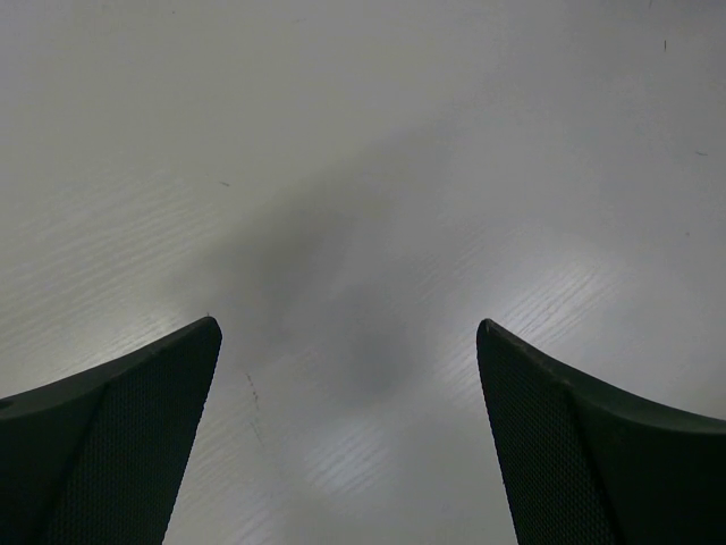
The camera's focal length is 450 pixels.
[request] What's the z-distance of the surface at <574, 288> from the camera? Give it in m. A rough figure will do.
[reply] Looks like 0.34m.
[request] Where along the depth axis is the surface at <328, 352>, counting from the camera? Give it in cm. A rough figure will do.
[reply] Its depth is about 29cm.
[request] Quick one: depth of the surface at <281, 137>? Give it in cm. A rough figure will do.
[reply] That's 28cm.
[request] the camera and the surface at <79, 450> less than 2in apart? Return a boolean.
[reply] false
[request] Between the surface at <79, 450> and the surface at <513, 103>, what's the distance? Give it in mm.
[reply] Somewhere around 341mm.
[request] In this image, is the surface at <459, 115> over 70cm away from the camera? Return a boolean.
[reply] false
